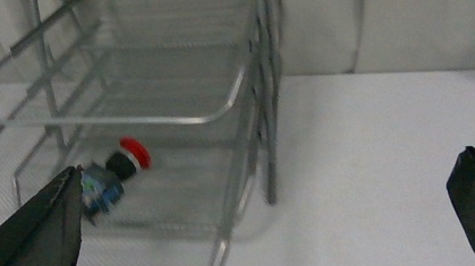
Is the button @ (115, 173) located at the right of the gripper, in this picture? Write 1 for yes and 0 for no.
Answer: 0
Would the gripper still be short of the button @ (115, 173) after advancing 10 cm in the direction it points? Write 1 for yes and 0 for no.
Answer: 1
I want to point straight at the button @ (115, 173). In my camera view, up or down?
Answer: down
